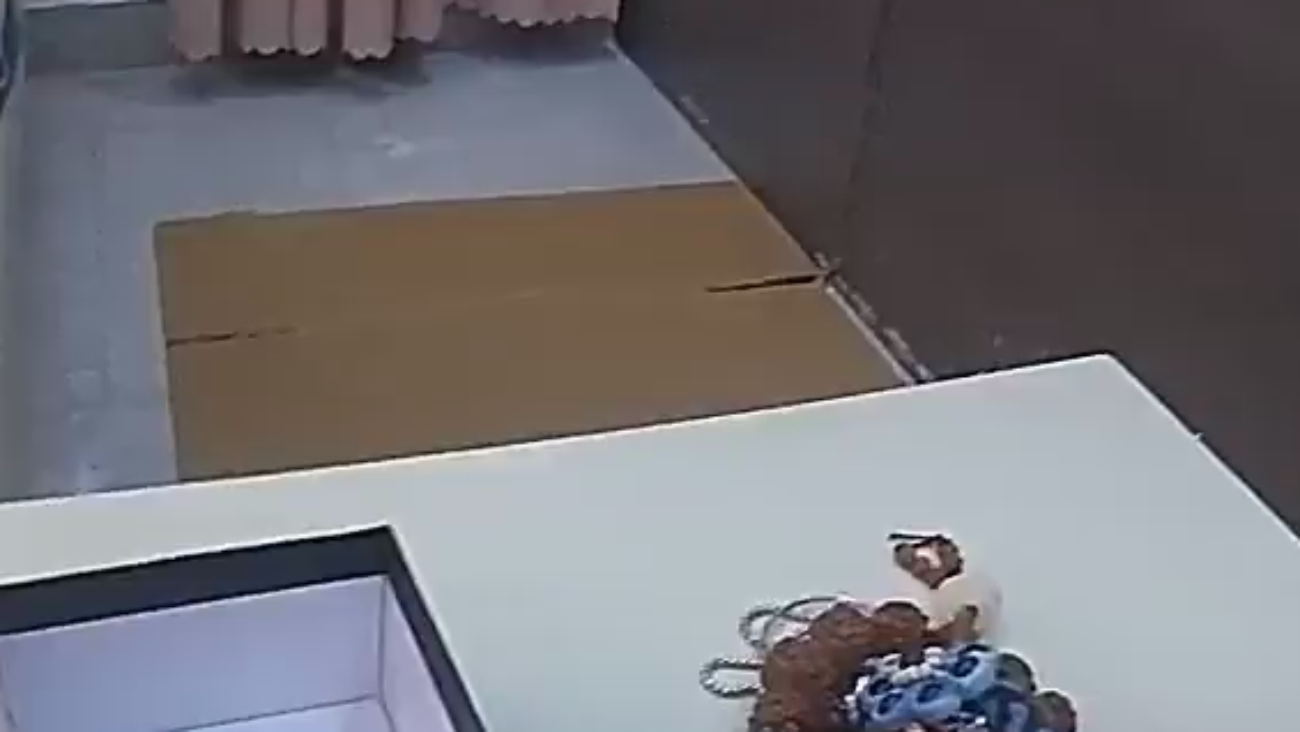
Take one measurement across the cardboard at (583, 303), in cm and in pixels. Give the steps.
Actual span ≈ 69.8 cm
Opposite edges: (167, 353), (821, 276)
Span in pixels = √((821 − 167)² + (353 − 276)²) = 659 px
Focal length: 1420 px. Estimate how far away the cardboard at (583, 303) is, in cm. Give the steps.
Depth = focal length × actual span ÷ span in pixels = 1420 × 69.8 ÷ 659 = 150.4 cm
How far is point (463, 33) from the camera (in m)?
2.054
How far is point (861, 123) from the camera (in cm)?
143.4
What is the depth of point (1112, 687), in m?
0.414
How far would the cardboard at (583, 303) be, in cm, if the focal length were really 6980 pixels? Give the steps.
Depth = focal length × actual span ÷ span in pixels = 6980 × 69.8 ÷ 659 = 739.3 cm
